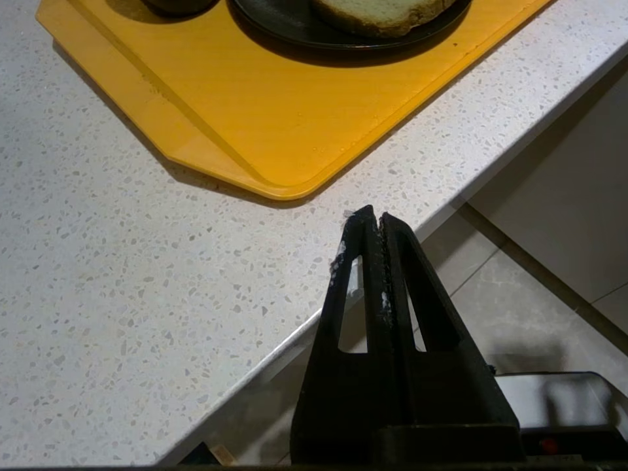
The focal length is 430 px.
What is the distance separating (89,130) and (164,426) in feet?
0.668

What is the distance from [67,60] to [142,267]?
191mm

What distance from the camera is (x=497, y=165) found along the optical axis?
11.02 inches

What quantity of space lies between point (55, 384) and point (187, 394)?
7.0 centimetres

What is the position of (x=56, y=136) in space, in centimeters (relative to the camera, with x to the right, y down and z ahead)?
(-17.4, -6.7, 29.9)

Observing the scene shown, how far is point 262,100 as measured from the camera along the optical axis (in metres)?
0.298

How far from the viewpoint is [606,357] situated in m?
0.988

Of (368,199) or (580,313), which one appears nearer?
(368,199)

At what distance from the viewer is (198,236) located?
0.848 ft

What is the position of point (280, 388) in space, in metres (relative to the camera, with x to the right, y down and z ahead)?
(-0.077, 0.366, 1.017)

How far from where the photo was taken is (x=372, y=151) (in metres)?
0.277

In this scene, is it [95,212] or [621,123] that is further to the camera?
[621,123]

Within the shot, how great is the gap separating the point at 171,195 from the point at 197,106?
0.230ft

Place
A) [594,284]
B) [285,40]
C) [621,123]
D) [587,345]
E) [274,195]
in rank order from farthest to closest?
[587,345]
[594,284]
[621,123]
[285,40]
[274,195]

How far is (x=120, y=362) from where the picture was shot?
0.749 ft

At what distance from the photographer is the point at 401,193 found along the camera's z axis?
0.861 feet

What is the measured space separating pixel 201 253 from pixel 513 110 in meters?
0.227

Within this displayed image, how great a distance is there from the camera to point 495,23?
1.049 ft

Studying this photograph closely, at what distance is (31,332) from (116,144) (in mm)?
128

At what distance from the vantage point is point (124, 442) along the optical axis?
0.211 meters

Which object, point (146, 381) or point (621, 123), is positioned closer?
point (146, 381)

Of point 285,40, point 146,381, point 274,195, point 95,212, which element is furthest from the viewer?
point 285,40

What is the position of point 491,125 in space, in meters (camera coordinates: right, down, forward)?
(0.120, -0.074, 0.281)
